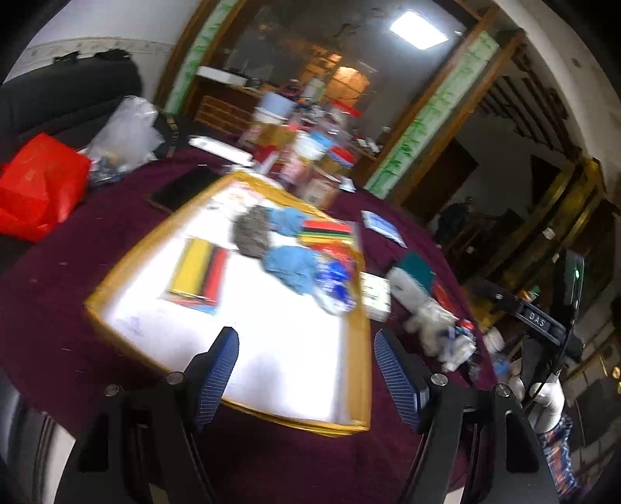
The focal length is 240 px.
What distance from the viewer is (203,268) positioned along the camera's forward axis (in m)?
0.215

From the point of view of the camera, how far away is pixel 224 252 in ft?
0.814

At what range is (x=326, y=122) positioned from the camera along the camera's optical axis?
1.694ft

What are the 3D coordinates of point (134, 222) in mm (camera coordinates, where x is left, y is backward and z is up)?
(198, -218, 52)

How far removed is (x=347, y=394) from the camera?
209 millimetres

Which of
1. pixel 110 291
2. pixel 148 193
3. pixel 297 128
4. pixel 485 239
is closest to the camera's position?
pixel 110 291

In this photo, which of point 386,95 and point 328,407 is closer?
point 328,407

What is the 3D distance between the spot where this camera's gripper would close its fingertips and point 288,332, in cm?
11.5

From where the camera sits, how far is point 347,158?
0.435 m

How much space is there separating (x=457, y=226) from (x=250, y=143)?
328.2 cm

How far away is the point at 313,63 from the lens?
105.2 cm

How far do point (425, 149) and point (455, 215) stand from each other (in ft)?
6.775

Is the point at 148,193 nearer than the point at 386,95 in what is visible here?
Yes

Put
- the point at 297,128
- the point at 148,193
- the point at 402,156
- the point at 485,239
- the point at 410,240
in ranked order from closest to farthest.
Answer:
the point at 148,193
the point at 297,128
the point at 410,240
the point at 402,156
the point at 485,239

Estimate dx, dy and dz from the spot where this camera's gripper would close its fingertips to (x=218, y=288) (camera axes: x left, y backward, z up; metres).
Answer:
(0.081, -0.078, 0.016)

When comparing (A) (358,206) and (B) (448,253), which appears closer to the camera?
(A) (358,206)

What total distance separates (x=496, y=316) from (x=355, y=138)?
2272mm

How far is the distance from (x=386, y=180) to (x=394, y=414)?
1.538m

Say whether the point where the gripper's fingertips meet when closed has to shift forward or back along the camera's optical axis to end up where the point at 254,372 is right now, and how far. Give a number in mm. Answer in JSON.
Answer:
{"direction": "forward", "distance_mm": 58}

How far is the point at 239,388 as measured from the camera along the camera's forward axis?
17.2 cm

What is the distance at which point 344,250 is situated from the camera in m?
0.353

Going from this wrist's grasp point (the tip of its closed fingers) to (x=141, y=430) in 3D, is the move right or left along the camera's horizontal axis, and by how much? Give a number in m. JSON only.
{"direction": "left", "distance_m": 0.051}

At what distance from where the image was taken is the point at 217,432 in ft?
0.443

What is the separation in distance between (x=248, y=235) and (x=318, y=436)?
0.737ft

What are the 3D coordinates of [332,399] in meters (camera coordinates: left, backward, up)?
(-0.025, -0.208, -0.128)

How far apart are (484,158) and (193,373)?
18.017 ft

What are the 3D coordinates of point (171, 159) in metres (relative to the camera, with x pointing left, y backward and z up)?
(0.234, -0.336, 0.188)
